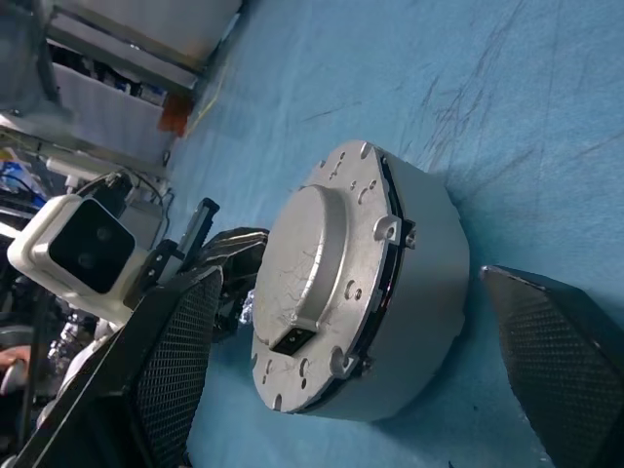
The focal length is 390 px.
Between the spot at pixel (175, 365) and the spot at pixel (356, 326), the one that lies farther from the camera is the spot at pixel (356, 326).
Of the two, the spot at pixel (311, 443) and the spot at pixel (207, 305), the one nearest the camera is the spot at pixel (207, 305).
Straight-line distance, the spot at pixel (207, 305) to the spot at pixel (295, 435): 11.6 cm.
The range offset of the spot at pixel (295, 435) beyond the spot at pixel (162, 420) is 11.2 cm.
